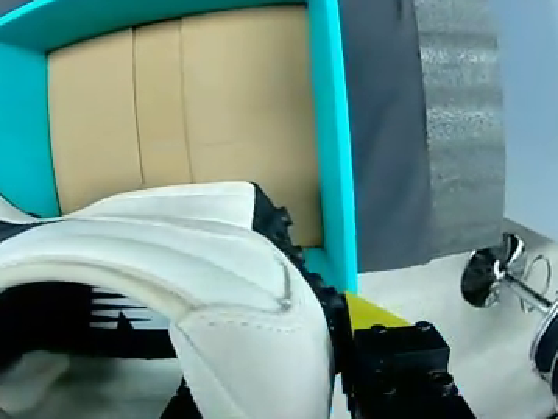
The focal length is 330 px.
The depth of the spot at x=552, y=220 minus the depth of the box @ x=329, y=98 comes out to 33cm.
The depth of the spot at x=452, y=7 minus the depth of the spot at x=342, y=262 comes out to 4cm.
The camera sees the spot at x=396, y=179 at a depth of 37cm.
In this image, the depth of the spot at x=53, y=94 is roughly 34cm.
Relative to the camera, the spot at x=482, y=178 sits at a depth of 37cm.
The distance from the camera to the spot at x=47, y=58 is 33cm.
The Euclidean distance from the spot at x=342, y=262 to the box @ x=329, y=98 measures 13cm.
